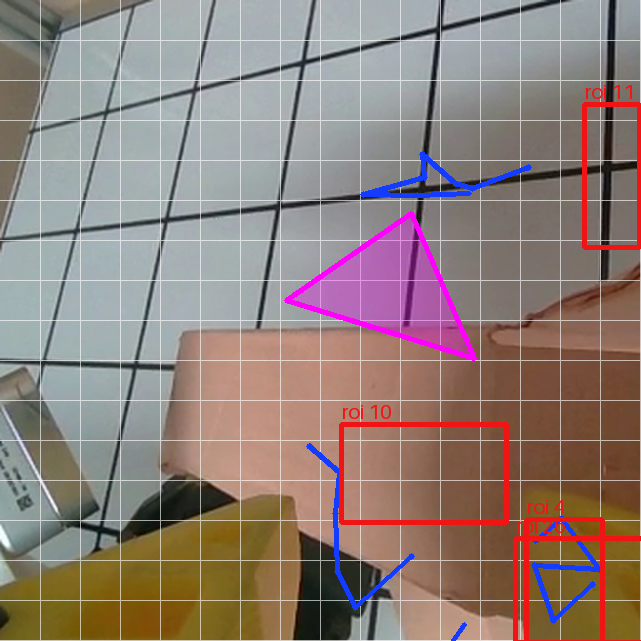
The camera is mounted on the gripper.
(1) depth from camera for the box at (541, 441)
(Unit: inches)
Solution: 4.2 inches.
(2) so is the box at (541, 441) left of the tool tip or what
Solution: No.
